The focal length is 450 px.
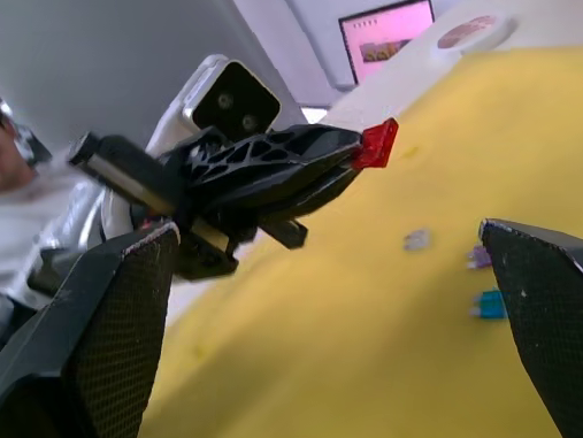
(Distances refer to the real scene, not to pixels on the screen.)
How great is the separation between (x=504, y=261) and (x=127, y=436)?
7.9cm

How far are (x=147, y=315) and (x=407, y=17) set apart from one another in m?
1.09

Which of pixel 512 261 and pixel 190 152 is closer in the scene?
pixel 512 261

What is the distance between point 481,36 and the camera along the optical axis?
0.56 m

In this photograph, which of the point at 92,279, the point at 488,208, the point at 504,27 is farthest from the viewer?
the point at 504,27

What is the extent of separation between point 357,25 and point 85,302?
1.26 metres

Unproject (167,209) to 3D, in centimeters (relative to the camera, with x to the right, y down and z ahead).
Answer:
(-4.9, -0.3, 18.0)

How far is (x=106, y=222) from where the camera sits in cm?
20.9

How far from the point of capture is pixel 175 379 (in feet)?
1.21

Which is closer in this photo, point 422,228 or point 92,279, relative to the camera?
point 92,279

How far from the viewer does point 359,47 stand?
123.5 centimetres

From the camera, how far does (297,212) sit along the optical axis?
0.557 feet

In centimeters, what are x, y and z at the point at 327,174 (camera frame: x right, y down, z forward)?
(1.2, -1.5, 15.7)

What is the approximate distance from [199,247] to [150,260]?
10.3cm

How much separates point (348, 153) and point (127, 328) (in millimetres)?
98

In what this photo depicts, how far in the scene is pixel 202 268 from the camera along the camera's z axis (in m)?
0.19

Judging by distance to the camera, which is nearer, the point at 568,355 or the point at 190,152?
the point at 568,355

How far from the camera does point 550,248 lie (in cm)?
7.8

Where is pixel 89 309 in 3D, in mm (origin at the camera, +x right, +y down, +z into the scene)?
(-28, 13, 63)

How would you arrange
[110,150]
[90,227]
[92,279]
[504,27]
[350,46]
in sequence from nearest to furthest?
[92,279], [110,150], [90,227], [504,27], [350,46]

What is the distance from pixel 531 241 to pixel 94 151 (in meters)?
0.14

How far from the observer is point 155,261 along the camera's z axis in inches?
3.48

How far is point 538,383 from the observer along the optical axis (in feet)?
0.28
